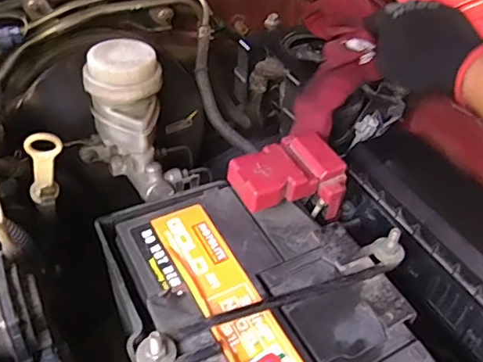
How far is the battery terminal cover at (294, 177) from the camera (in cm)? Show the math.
Opposite edges: (227, 177), (347, 177)
Physical span ≈ 10.9 cm
Span in the image = 347 - 227 = 120 px
Focal length ≈ 510 px
Depth = focal length × physical span / span in the image = 510 × 10.9 / 120 = 46.3 cm
